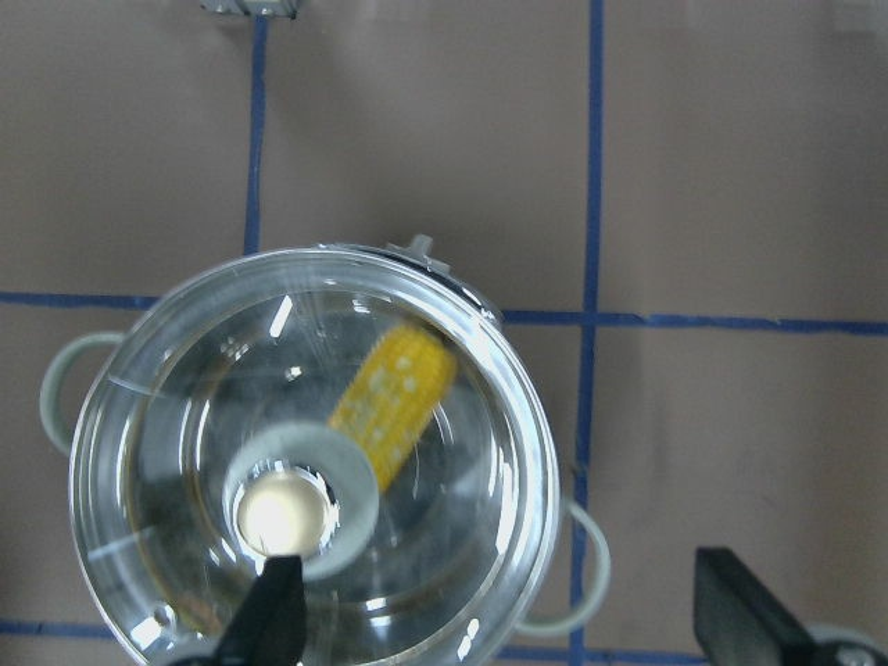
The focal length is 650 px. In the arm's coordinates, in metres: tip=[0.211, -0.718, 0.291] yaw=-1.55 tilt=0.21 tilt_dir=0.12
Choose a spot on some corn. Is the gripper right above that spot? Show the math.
Corn: pixel (383, 410)
Going straight down, the gripper lands at: (477, 463)
Gap right in the picture ≈ -0.052 m
Gap up in the picture ≈ 0.035 m
Picture right, in the arm's axes = (cos(yaw), sin(yaw)) = (cos(-1.55), sin(-1.55)) = (0.021, -1.000)
Picture up, in the arm's axes = (-sin(yaw), cos(yaw)) = (1.000, 0.021)
Move = gap right × picture right + gap up × picture up = -0.052 × (0.021, -1.000) + 0.035 × (1.000, 0.021) = (0.034, 0.053) m
Target = tip + move = (0.211, -0.718) + (0.034, 0.053) = (0.245, -0.665) m
Length of the move = √(0.034² + 0.053²) = 0.063 m
Lined up (within 0.02 m)? 0.063 ≥ 0.02, so no
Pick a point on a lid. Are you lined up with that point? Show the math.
Lid: pixel (312, 403)
Going straight down, the gripper lands at: (477, 463)
Gap right in the picture ≈ -0.105 m
Gap up in the picture ≈ 0.040 m
Picture right, in the arm's axes = (cos(yaw), sin(yaw)) = (cos(-1.55), sin(-1.55)) = (0.021, -1.000)
Picture up, in the arm's axes = (-sin(yaw), cos(yaw)) = (1.000, 0.021)
Move = gap right × picture right + gap up × picture up = -0.105 × (0.021, -1.000) + 0.040 × (1.000, 0.021) = (0.038, 0.106) m
Target = tip + move = (0.211, -0.718) + (0.038, 0.106) = (0.249, -0.612) m
Length of the move = √(0.038² + 0.106²) = 0.113 m
Lined up (within 0.02 m)? 0.113 ≥ 0.02, so no
